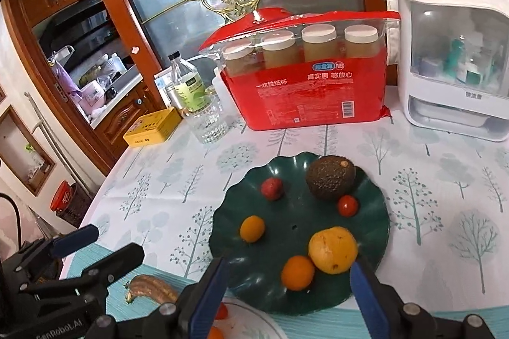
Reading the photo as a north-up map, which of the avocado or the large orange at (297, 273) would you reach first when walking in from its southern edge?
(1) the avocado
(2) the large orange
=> (2)
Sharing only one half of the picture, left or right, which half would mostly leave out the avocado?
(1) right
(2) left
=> (2)
